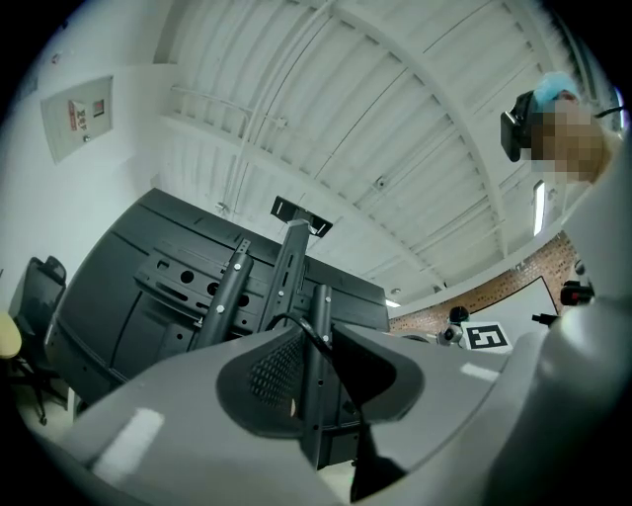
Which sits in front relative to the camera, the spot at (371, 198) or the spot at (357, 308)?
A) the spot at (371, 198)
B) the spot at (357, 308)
B) the spot at (357, 308)
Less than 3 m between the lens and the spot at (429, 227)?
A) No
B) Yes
B) Yes
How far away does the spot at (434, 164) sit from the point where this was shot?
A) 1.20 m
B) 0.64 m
A) 1.20 m
